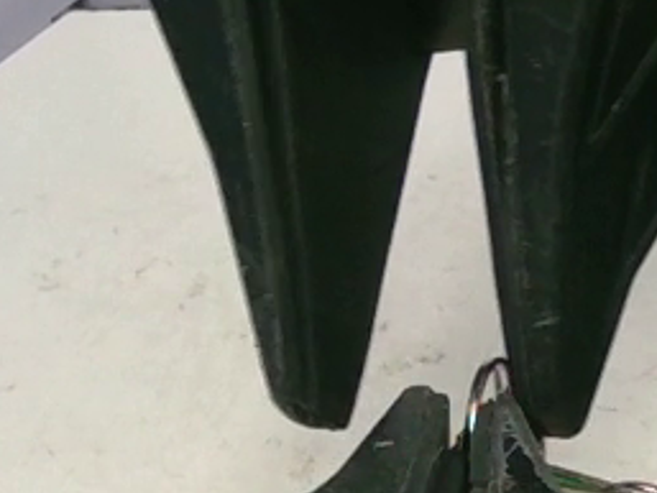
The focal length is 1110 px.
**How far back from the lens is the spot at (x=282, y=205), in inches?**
about 6.1 in

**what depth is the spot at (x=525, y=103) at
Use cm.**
about 13.9 cm

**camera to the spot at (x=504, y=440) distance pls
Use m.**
about 0.119 m

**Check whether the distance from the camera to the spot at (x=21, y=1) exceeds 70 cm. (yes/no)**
yes

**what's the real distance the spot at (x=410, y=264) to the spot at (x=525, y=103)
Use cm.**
about 41.3 cm

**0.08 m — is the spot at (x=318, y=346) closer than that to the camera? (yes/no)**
no

